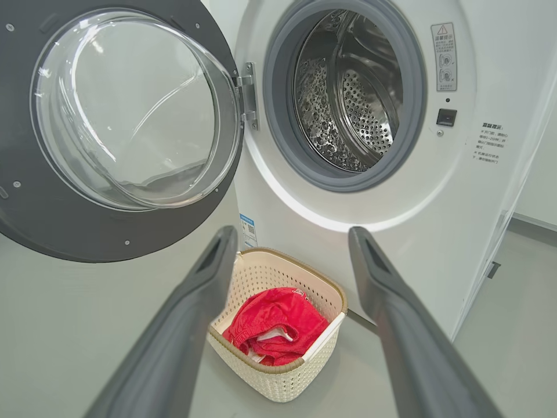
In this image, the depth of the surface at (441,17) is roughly 12.2 inches.
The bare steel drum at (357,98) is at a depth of 18.0 inches.
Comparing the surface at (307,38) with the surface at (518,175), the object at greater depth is the surface at (307,38).
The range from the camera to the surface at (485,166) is 13.0 inches.
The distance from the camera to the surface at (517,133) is 11.7 inches.
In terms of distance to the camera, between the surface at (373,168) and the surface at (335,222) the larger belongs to the surface at (335,222).
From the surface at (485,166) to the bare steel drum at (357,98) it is 8.5 inches.
